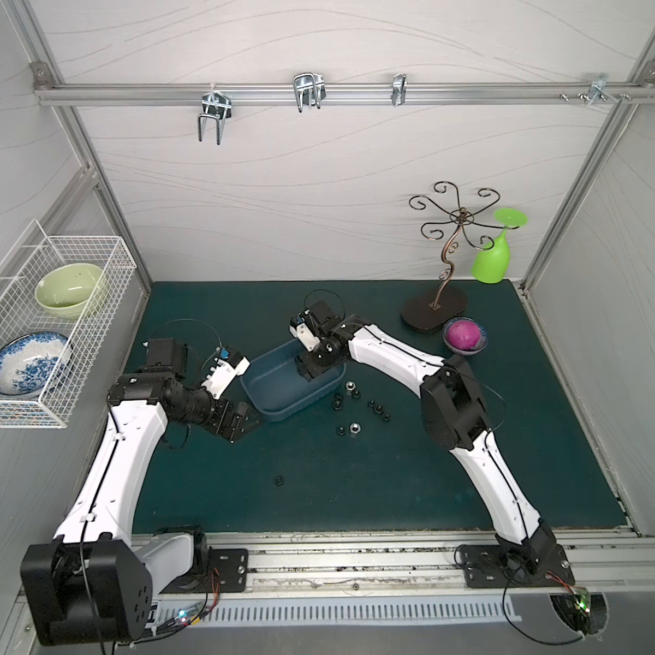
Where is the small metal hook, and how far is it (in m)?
(398, 94), 0.790 m
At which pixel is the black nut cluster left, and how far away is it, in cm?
(338, 405), 96.4 cm
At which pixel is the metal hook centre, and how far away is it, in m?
(310, 94), 0.767 m
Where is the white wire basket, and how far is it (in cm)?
(29, 349), 65.4 cm
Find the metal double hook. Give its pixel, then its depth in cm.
(216, 105), 79.8 cm
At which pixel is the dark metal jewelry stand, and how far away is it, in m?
(424, 317), 1.136 m
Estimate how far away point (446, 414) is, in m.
0.603
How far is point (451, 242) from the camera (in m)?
0.978
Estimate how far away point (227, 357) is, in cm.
70.7
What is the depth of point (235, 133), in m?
0.880
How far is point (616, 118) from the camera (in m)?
0.864
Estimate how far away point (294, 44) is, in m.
0.766
